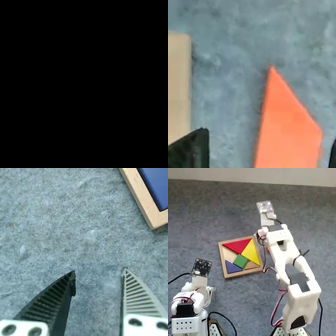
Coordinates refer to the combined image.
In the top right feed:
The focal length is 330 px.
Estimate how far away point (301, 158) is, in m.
0.140
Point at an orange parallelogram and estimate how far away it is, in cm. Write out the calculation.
Pixel: (287, 153)
Edge pixels: (256, 149), (318, 158)
Size in the image = √((318 - 256)² + (158 - 149)²) = 63 px
Actual size ≈ 2.7 cm
Depth = focal length · actual size / size in the image = 330 · 2.7 / 63 = 14.1 cm
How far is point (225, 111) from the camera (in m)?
0.148
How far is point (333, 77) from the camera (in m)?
0.147
